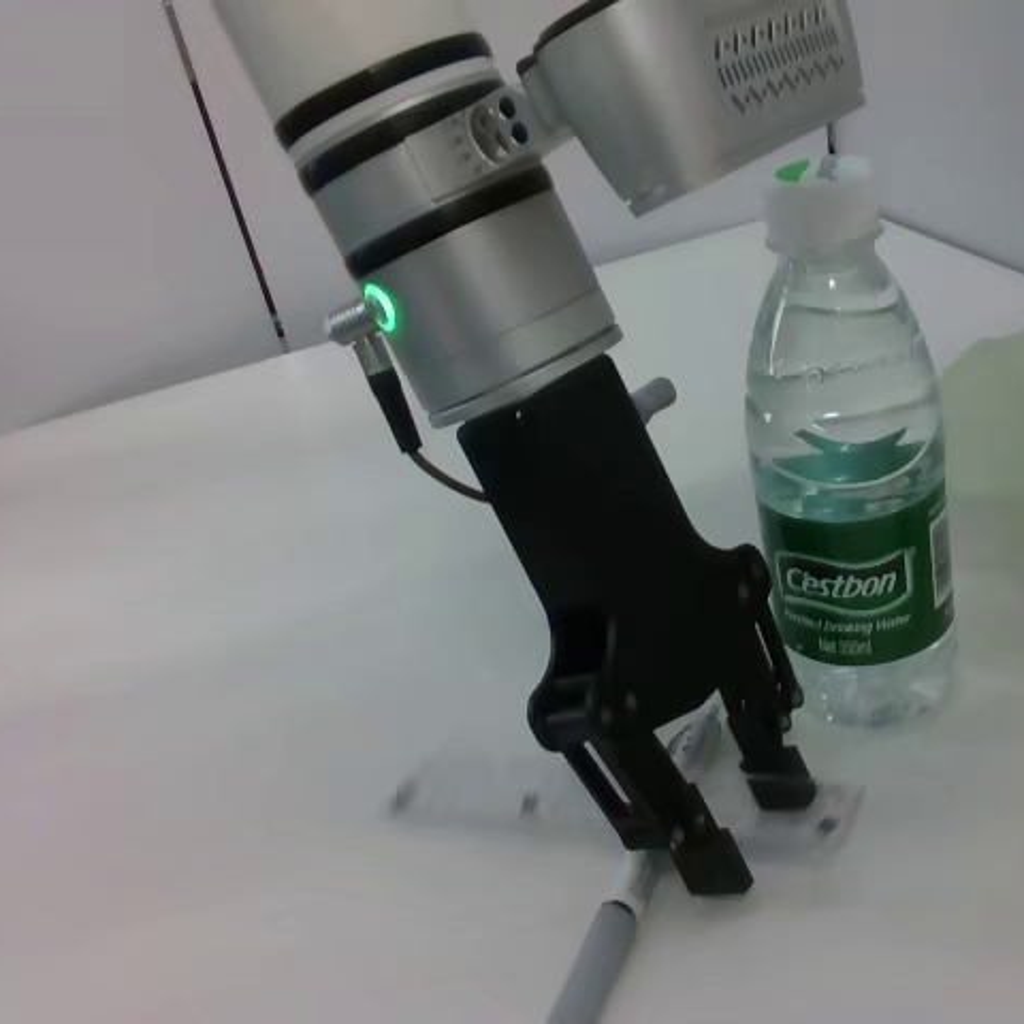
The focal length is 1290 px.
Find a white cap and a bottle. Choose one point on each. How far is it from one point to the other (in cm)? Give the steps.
White cap: at (820, 203), depth ≈ 34.9 cm
Bottle: at (843, 393), depth ≈ 37.0 cm
Difference across the image ≈ 5.0 cm
Depth difference = 37.0 − 34.9 = 2.1 cm
Distance = √(difference across the image² + depth difference²) = √(5.0² + 2.1²) = 5.4 cm
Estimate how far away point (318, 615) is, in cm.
54.8
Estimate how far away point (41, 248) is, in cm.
79.2
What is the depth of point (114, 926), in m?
0.40
